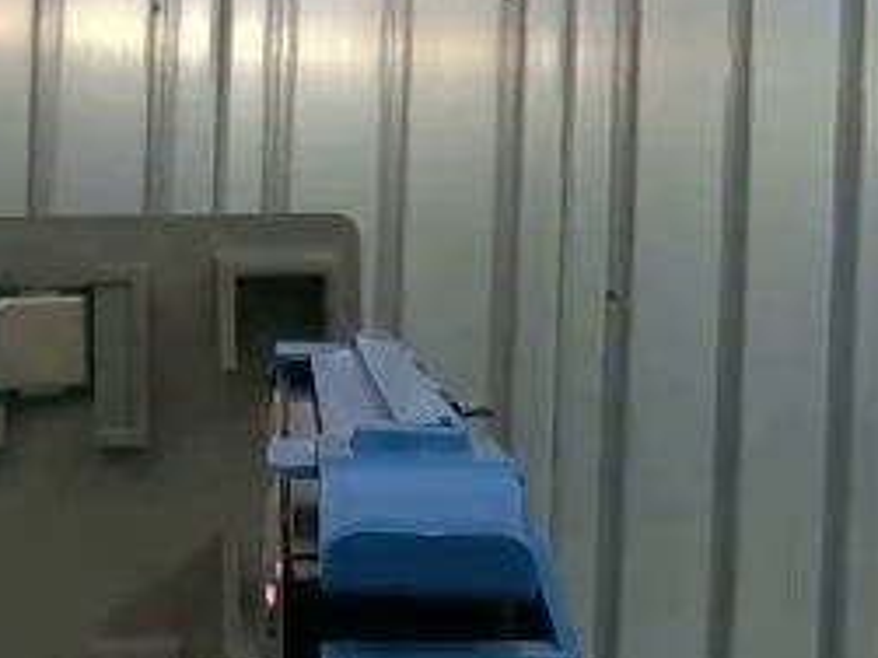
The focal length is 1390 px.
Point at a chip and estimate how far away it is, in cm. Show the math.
Pixel: (33, 344)
Opposite edges: (38, 292), (38, 397)
Span in the image = 397 − 292 = 105 px
True span ≈ 3.5 cm
Depth = focal length × true span ÷ span in the image = 1390 × 3.5 ÷ 105 = 46.3 cm
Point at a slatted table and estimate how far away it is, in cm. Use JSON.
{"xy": [865, 390], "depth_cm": 48.3}
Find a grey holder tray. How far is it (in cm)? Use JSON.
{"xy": [61, 565], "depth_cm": 46.4}
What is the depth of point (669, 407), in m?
0.482
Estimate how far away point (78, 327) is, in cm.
45.8
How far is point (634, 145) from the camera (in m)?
0.483
